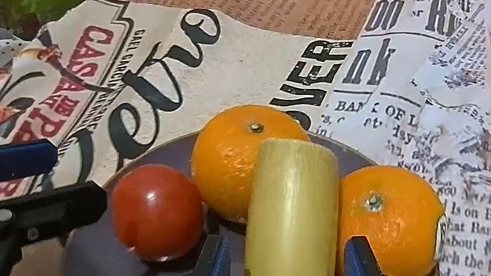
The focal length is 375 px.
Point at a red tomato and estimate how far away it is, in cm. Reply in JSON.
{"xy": [157, 211], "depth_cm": 16.8}
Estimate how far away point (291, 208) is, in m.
0.142
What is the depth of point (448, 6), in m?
0.307
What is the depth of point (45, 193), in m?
0.120
